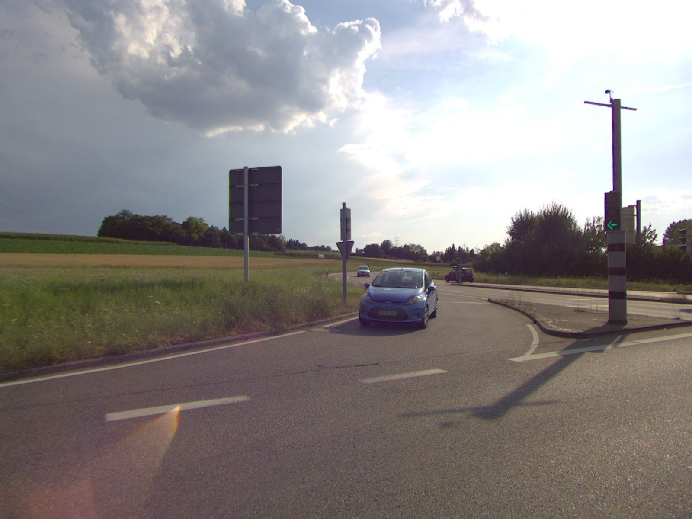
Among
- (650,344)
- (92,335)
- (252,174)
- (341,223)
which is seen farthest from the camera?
(252,174)

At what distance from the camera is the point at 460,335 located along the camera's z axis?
9126mm

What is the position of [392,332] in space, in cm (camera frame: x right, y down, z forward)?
(102, 154, 931)

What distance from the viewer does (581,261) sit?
156ft

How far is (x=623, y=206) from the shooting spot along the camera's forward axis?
537 inches

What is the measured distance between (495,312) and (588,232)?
143 ft

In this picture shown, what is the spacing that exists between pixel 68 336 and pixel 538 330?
9.52m

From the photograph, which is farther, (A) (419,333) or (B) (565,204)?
(B) (565,204)

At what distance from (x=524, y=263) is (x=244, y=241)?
4691 cm

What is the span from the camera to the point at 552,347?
7.96 m

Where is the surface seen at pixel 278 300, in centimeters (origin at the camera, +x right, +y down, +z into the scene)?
(-171, 100, 1063)

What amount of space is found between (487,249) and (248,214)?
176 ft

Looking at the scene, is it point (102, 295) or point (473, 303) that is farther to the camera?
point (473, 303)

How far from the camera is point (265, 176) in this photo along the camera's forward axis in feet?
53.6

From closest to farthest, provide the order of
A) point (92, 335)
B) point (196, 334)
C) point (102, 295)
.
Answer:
point (92, 335) → point (196, 334) → point (102, 295)

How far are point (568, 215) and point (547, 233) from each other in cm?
323

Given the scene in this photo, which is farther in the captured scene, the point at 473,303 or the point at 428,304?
the point at 473,303

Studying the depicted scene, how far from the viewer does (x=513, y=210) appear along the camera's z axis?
6352cm

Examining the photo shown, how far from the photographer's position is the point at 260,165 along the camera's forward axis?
1640 cm

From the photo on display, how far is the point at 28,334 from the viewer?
6203mm

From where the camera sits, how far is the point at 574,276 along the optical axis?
130ft

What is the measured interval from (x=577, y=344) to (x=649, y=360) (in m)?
1.40

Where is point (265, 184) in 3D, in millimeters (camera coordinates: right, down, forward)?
(-3096, -2749, 16320)
